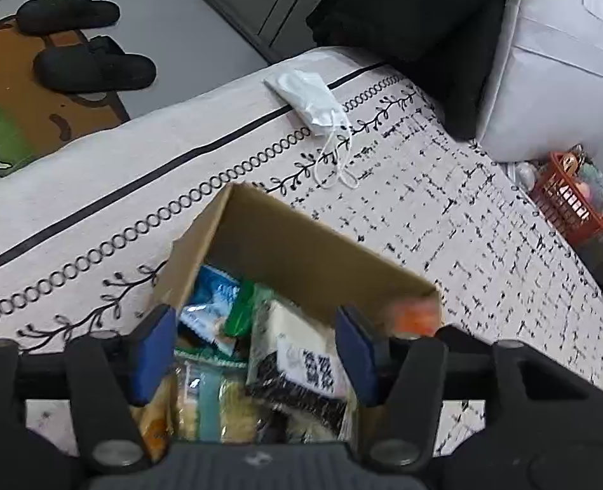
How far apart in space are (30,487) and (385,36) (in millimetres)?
576

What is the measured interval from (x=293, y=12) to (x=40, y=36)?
0.669 m

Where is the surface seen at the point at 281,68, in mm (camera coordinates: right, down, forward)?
(-20, -193, 494)

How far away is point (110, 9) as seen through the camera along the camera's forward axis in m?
1.036

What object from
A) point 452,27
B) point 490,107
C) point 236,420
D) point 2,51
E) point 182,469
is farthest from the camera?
point 2,51

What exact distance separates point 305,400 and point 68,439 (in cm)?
13.6

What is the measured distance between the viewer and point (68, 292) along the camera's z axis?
276 millimetres

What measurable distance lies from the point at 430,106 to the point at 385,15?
13.3 cm

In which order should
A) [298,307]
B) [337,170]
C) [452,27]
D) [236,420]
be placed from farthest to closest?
[452,27] > [337,170] > [298,307] > [236,420]

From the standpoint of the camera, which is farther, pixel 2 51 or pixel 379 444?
pixel 2 51

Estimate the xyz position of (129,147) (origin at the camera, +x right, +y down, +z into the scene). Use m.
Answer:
(-0.136, -0.077, 0.351)

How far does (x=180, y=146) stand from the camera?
374 mm

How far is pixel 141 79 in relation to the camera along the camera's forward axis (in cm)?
97.8

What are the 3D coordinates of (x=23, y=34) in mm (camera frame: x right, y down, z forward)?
(-650, -487, 891)

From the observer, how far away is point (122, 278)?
0.301 metres

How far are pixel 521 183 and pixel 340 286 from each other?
45.3 centimetres

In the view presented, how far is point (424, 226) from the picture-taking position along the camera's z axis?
46.6 centimetres

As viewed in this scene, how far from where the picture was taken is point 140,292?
304mm

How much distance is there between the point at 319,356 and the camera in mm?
261

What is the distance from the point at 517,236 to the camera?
1.775ft

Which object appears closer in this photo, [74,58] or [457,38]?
[457,38]

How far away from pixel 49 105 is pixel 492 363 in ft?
3.216

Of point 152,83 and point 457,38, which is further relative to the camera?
point 152,83
